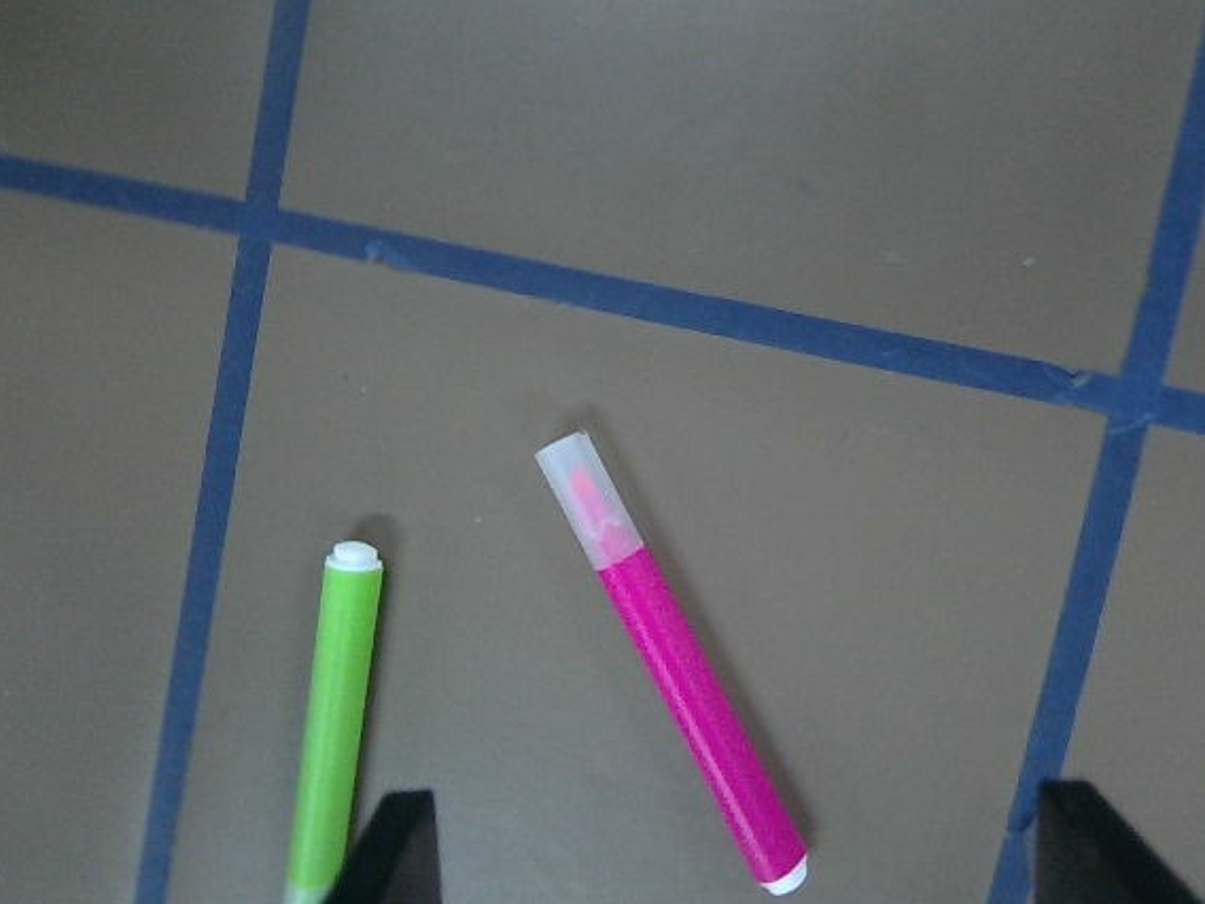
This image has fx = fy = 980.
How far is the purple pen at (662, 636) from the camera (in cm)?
25.7
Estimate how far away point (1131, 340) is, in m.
0.24
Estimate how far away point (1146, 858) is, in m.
0.12
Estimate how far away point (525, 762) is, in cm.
27.2
